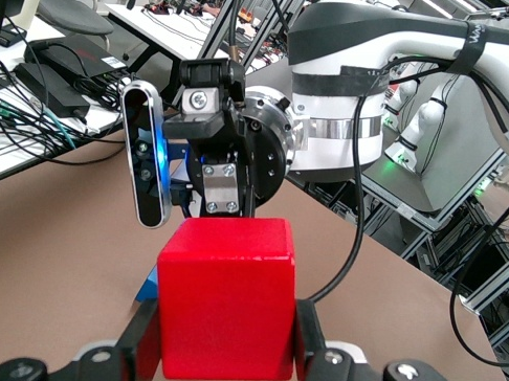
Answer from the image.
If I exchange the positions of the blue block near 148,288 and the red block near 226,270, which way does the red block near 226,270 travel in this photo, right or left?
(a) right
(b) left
(b)
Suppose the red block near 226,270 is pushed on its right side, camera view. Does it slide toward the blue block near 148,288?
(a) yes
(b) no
(a)
